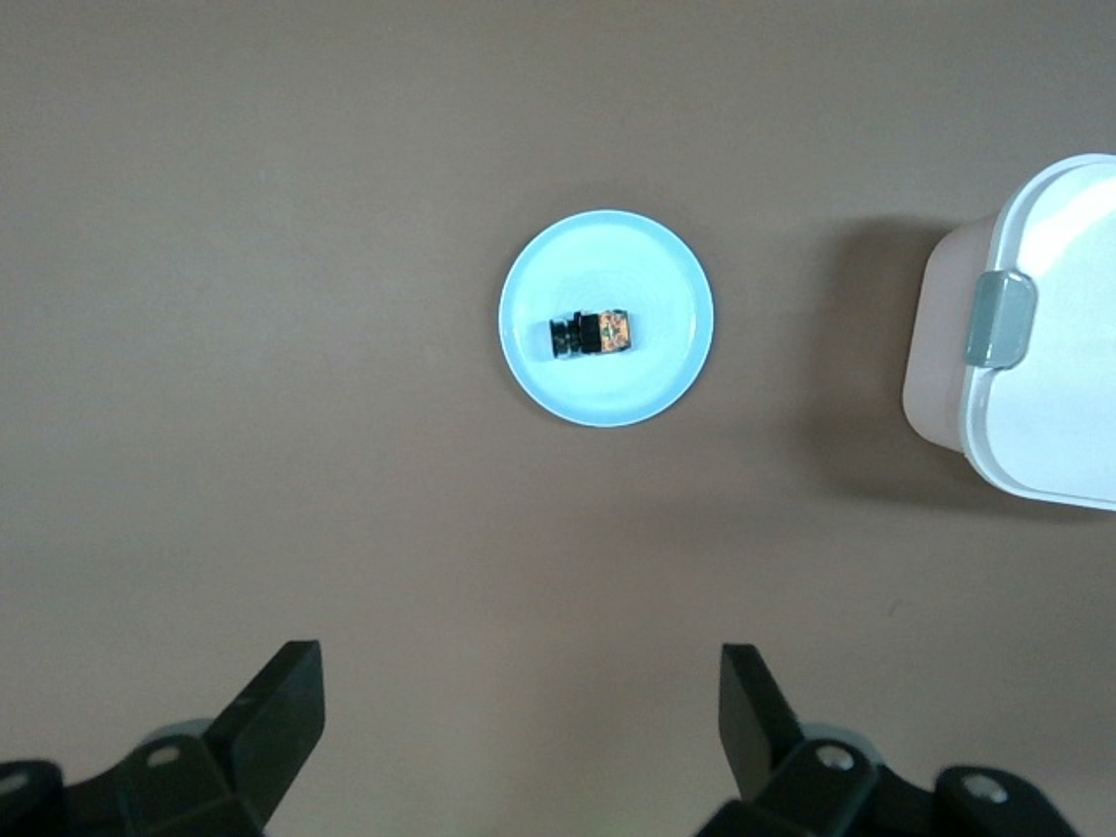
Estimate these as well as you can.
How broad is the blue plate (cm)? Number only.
18.6
